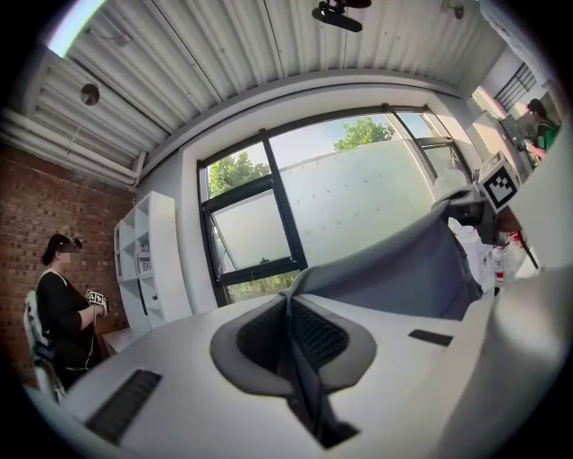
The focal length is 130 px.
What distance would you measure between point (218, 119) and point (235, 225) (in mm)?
1190

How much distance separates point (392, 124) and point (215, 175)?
2.356 m

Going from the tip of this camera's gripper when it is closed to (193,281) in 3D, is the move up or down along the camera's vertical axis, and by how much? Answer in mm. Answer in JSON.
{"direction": "down", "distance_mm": 389}

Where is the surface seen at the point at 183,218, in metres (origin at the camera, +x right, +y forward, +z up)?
(-0.956, 1.071, 0.107)

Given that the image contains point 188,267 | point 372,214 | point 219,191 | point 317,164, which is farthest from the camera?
point 219,191

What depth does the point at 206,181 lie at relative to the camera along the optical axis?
4.910 ft

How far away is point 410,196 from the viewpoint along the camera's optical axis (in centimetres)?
107.3

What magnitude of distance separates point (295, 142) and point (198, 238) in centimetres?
146.2

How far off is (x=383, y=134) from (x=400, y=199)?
84.6 cm

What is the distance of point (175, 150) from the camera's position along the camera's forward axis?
1.231m

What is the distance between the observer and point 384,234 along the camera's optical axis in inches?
42.84

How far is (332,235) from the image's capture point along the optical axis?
3.852 feet

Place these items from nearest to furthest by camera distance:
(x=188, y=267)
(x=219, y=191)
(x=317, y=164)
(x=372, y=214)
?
(x=188, y=267)
(x=372, y=214)
(x=317, y=164)
(x=219, y=191)

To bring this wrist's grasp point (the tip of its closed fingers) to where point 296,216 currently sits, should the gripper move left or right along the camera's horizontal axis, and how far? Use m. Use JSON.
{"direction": "right", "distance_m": 0.090}

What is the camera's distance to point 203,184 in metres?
1.441

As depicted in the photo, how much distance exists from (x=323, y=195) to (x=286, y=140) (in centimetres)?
80.3

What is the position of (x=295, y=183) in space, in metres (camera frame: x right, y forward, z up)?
(0.086, 1.294, 0.461)

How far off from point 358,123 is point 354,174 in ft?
2.498

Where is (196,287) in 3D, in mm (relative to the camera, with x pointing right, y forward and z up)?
(-779, 994, -500)

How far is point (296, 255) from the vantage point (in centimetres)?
110.7

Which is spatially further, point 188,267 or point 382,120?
point 382,120

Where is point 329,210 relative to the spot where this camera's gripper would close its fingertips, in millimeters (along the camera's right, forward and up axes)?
(395, 1094, 235)

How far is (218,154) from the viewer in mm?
1464

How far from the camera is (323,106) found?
1184 mm

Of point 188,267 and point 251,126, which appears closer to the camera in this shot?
point 188,267

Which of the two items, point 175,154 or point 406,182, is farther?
point 175,154

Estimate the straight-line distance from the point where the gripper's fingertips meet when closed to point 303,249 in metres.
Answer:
1.111
